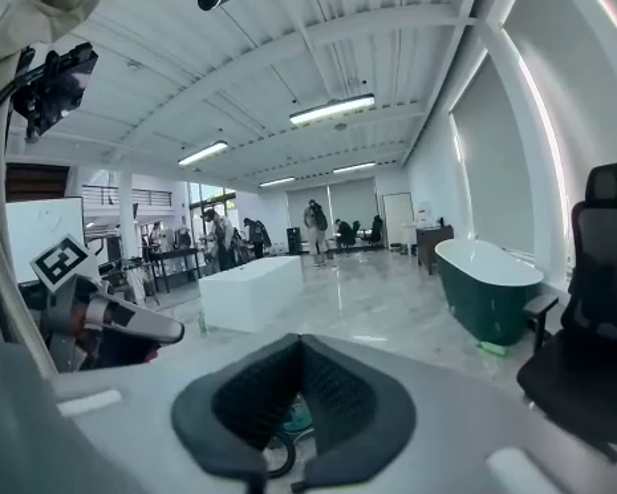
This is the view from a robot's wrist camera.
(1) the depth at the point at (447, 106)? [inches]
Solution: The z-distance from the camera to the point at (447, 106) is 90.8 in.
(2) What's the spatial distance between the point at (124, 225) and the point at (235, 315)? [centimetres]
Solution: The vector from the point at (124, 225) to the point at (235, 315) has a length of 319.0 cm.
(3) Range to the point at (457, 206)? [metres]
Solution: The depth of the point at (457, 206) is 2.861 m.
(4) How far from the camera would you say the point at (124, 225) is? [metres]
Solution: The point at (124, 225) lies at roughly 3.030 m from the camera.
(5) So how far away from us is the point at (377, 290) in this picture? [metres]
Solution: From the lens, the point at (377, 290) is about 2.882 m away.
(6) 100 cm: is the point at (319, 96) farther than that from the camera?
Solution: yes
